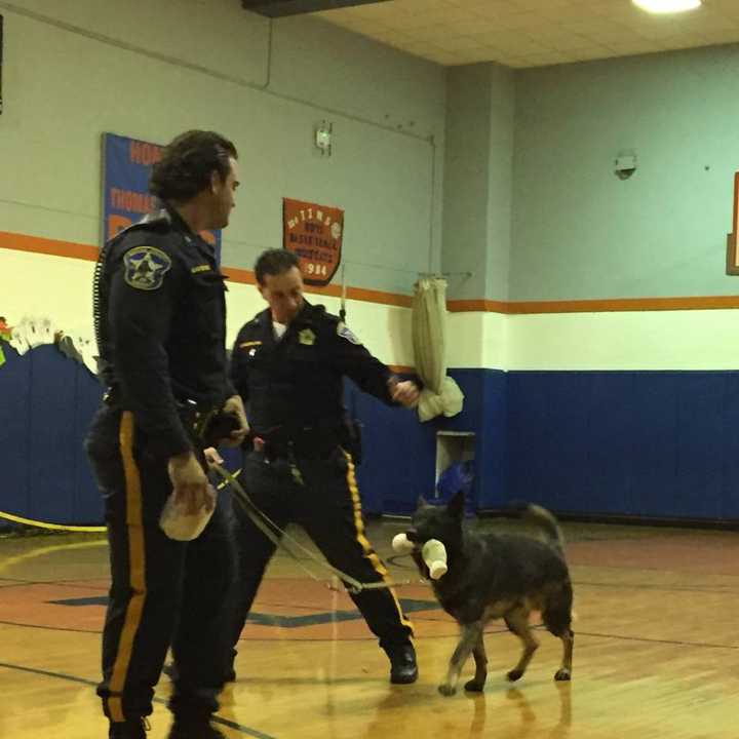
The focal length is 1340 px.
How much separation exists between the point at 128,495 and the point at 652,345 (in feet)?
42.3

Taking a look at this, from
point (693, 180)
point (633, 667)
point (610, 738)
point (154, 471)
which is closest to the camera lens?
point (154, 471)

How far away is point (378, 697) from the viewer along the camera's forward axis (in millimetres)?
5316

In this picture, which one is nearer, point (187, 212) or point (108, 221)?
point (187, 212)

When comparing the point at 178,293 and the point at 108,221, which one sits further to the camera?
the point at 108,221

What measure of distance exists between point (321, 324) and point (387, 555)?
581 centimetres

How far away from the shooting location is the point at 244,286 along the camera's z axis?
14.4 metres

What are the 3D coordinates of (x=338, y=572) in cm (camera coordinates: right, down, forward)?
(-13, 84, 555)

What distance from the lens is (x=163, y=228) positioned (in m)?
3.66

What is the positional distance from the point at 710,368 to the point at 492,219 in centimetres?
329

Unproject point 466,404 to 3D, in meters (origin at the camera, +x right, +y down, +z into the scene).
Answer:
(1.20, 0.44, 16.56)

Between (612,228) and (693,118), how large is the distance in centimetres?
159

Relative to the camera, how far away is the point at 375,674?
582cm

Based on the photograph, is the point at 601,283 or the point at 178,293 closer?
the point at 178,293

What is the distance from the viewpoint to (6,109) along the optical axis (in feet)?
39.3

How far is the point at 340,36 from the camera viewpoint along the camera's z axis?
15469 millimetres

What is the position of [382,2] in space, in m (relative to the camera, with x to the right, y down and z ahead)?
(0.14, -3.96, 14.44)

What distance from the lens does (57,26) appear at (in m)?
12.4

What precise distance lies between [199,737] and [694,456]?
12460 mm

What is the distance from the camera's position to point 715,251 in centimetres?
1545

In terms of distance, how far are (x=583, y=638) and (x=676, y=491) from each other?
9053 millimetres

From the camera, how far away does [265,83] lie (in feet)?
47.8

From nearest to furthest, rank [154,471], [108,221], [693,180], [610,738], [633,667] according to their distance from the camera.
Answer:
[154,471]
[610,738]
[633,667]
[108,221]
[693,180]
